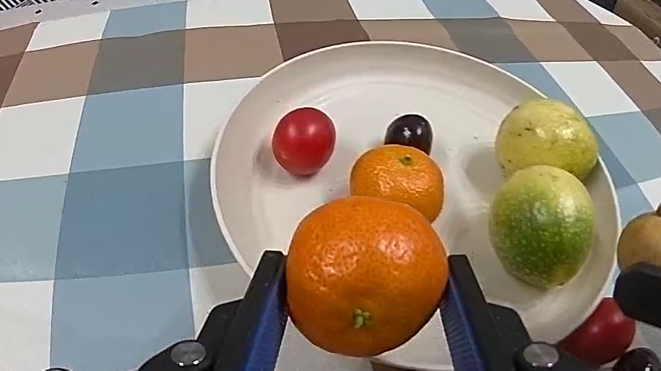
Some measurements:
1. Suppose the dark cherry near x=408, y=133 is dragged straight away from the red tomato near x=302, y=140. Which way does it move in the camera's view, left or right?
(A) left (B) right
B
2. Sweeping a sheet leftward across the whole view, which ends up covered last: the dark cherry near x=408, y=133 or the red tomato near x=302, y=140?
(A) the red tomato (B) the dark cherry
A
